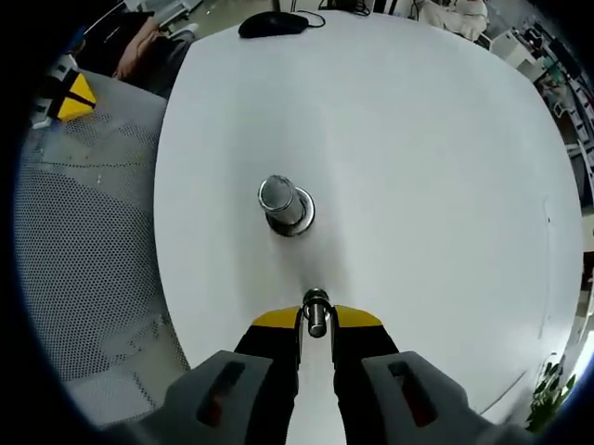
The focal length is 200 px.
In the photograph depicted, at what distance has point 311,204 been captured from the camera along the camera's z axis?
141mm

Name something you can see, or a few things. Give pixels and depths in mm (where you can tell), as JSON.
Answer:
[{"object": "black mouse", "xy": [273, 23]}, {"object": "small threaded stud", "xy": [316, 308], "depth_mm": 115}, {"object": "grey mesh chair", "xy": [83, 260]}]

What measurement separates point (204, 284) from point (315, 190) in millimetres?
129

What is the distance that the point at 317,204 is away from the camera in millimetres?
158

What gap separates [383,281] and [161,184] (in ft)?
0.79

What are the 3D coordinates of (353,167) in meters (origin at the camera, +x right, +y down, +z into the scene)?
(0.038, -0.047, 0.161)

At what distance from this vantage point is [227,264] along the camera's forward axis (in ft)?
0.51

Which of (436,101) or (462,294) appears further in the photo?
(436,101)

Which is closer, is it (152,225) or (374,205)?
(374,205)

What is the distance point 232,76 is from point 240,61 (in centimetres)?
3.4

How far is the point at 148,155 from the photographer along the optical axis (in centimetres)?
18.1

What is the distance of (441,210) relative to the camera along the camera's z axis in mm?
155

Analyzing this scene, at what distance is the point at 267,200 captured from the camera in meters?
0.09

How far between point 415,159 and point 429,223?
0.203 ft

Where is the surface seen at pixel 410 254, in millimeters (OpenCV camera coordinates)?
(87, 28, 151)

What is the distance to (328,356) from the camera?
14.2cm

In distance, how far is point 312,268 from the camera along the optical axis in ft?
0.50
